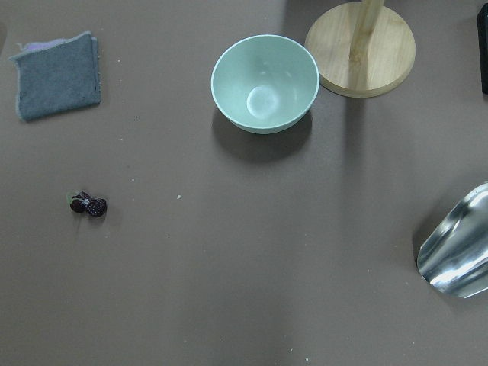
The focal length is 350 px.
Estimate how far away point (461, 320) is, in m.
0.388
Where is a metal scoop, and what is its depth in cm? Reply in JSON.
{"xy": [453, 255], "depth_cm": 38.8}
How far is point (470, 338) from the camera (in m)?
0.383
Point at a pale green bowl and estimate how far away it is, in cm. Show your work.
Location: (264, 83)
Endpoints: (228, 119), (302, 45)
Apparent span = √((302 - 228)² + (119 - 45)²) = 105 px
Real span ≈ 13.1 cm
Distance = focal length · real span / apparent span = 350 · 13.1 / 105 = 43.7 cm
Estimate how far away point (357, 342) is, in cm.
39.3
